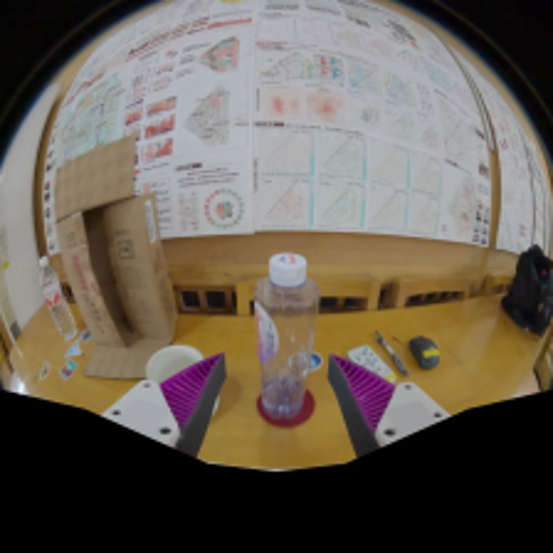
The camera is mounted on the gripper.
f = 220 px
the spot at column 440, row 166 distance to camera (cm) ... 39
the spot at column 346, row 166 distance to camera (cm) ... 41
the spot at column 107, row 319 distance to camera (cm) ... 32
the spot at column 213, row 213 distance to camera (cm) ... 44
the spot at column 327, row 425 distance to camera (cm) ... 25
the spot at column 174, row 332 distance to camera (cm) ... 43
